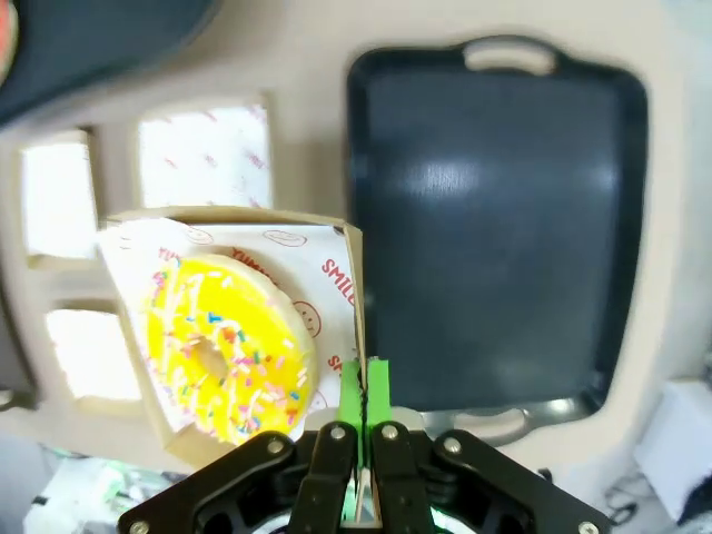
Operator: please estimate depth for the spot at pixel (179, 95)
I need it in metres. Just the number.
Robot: 0.327
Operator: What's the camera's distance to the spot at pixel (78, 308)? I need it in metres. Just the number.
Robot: 0.410
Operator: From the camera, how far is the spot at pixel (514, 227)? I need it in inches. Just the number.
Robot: 14.0
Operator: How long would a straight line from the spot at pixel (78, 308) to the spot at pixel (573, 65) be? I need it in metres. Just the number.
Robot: 0.593
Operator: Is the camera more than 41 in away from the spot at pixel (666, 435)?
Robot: yep
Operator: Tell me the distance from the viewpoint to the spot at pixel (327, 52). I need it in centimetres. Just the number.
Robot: 31.4
